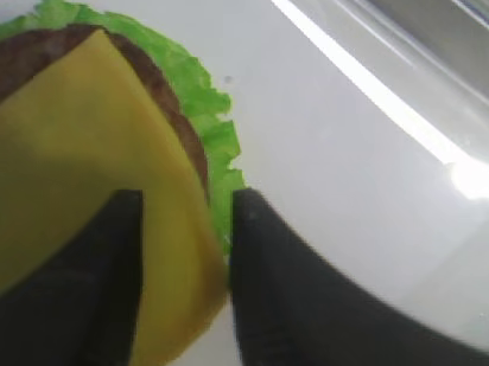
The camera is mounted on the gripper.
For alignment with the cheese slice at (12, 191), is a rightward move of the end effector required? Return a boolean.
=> False
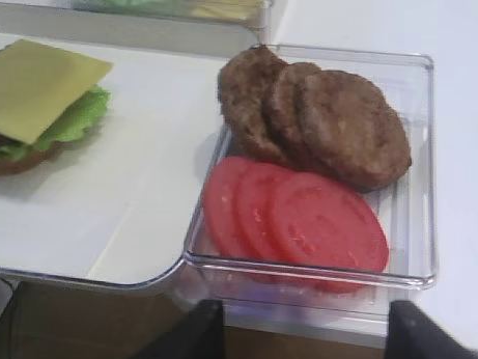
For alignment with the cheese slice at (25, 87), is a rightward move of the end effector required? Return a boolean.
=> False
